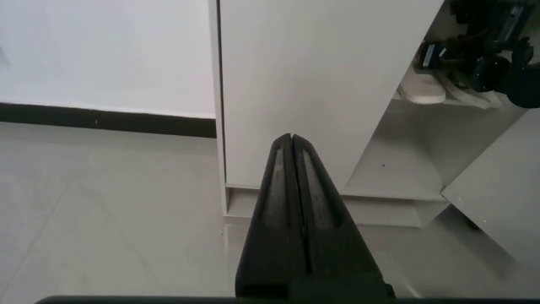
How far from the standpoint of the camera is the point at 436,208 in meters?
0.696

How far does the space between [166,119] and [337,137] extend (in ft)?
1.810

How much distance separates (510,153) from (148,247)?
0.785m

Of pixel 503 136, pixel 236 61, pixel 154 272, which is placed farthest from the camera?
pixel 154 272

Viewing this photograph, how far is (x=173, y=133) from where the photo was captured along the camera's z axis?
2.831 feet

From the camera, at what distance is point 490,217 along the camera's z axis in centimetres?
55.7

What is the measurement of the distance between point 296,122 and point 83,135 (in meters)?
0.718

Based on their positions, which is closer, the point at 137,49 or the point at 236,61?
the point at 236,61

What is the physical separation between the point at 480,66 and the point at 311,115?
249 mm

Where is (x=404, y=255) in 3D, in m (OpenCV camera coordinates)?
(0.356, 0.255, 0.704)

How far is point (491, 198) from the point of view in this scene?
54.5 centimetres

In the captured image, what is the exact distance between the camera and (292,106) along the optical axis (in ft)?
1.444

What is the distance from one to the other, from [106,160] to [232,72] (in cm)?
59.4

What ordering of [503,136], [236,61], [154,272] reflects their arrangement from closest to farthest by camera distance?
[236,61] < [503,136] < [154,272]

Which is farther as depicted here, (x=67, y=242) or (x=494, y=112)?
(x=67, y=242)

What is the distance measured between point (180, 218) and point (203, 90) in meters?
0.352

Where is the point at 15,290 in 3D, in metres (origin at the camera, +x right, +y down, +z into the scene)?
(-0.533, 0.282, 0.575)

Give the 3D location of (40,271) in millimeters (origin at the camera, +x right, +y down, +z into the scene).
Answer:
(-506, 254, 603)

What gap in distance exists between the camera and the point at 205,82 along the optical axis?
2.443 ft

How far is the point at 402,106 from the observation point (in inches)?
30.26

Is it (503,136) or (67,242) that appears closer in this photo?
(503,136)

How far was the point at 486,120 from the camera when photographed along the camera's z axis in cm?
54.5

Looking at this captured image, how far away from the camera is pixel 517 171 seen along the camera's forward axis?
1.618 feet
